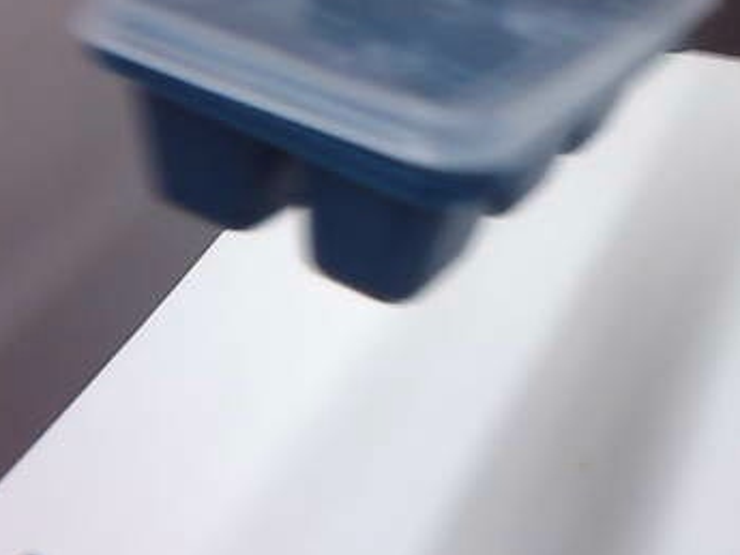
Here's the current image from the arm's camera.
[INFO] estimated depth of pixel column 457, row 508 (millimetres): 365
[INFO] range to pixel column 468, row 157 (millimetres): 132
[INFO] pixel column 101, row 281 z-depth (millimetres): 897
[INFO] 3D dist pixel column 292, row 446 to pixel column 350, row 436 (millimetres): 23
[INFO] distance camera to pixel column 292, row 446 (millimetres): 402
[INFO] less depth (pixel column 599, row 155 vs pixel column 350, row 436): pixel column 350, row 436
